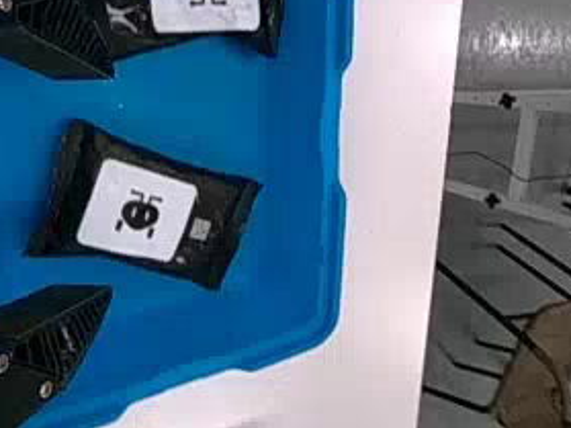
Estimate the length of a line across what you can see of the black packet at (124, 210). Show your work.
Physical size: about 13.5 cm
Endpoints: (54, 188), (236, 246)
Apparent size = sqrt((236 - 54)^2 + (246 - 188)^2) = 191 px
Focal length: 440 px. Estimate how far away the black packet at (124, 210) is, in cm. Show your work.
Depth = focal length * physical size / apparent size = 440 * 13.5 / 191 = 31.1 cm
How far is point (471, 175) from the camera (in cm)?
168.4
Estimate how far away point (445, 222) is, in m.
1.673
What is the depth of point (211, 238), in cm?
32.9
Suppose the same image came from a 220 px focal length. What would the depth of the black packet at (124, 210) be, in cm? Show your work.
Depth = focal length * physical size / apparent size = 220 * 13.5 / 191 = 15.5 cm
